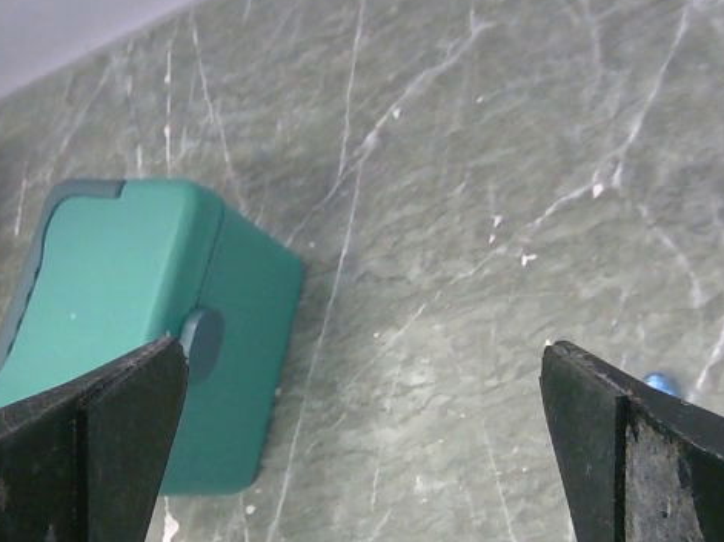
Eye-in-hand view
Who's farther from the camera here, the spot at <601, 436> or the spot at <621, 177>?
The spot at <621, 177>.
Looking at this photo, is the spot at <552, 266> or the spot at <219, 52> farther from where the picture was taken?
The spot at <219, 52>.
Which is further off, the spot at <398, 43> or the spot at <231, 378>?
The spot at <398, 43>.
